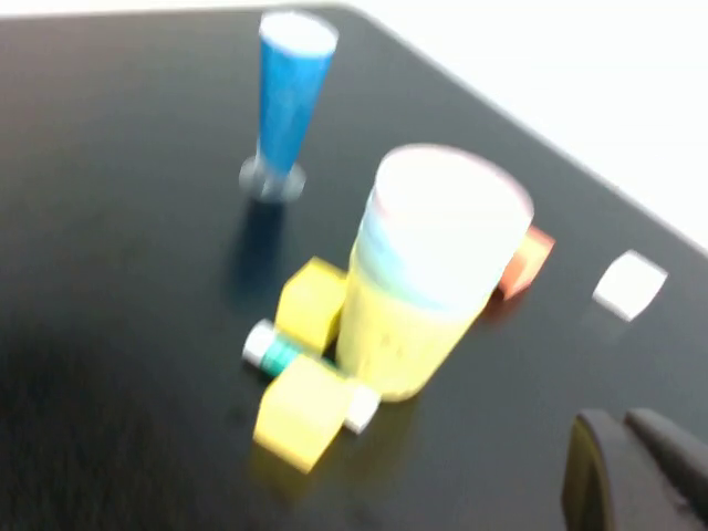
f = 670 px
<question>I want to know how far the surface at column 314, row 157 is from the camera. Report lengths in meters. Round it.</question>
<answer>0.54 m from the camera.</answer>
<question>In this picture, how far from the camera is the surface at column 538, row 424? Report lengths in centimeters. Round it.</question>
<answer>Somewhere near 39 cm.</answer>
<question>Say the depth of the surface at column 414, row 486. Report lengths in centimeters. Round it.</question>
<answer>Close to 34 cm.</answer>
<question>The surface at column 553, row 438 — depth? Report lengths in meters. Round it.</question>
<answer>It's about 0.38 m away.</answer>
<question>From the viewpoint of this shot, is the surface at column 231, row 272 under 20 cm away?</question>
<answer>No</answer>
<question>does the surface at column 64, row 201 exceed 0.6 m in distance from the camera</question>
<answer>No</answer>
